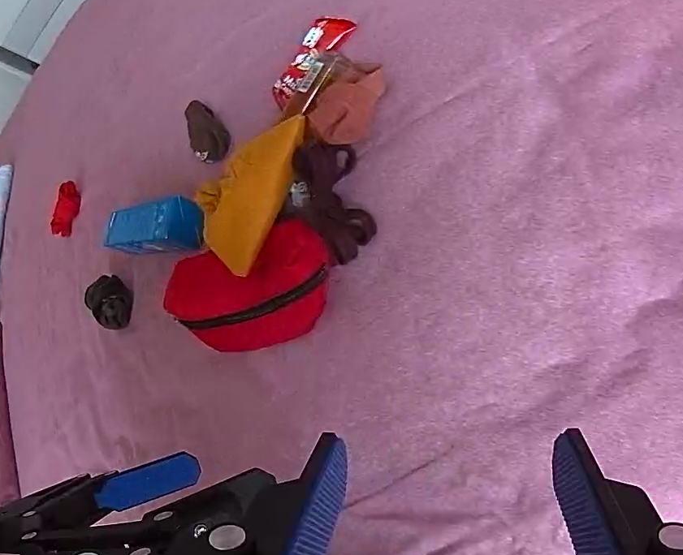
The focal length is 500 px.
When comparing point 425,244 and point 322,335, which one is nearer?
point 425,244

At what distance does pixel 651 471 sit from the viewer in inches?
8.27

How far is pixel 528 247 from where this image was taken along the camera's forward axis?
290 millimetres

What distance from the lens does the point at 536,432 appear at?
0.848ft

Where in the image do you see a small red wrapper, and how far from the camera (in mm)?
(63, 208), 780 mm

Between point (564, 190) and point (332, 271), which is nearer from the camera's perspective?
point (564, 190)

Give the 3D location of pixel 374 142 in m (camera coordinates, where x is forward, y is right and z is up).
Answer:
(0.391, 0.024, 0.108)

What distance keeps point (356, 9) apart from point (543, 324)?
14.41 inches

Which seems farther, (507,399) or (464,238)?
(464,238)

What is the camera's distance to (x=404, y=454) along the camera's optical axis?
12.34 inches

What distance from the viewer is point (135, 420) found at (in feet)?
1.805

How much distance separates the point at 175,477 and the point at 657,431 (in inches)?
10.09

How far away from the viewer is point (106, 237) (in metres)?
0.587

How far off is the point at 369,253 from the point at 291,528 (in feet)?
0.972

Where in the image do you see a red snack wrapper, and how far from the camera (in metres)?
(312, 65), 0.441 metres

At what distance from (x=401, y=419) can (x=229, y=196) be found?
21.2cm

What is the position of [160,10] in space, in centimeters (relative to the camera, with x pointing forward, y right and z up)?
(81.6, -36.9, 50.5)

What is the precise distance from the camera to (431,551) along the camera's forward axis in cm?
27.8

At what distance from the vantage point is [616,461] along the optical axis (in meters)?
0.224

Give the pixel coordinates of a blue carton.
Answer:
(153, 223)
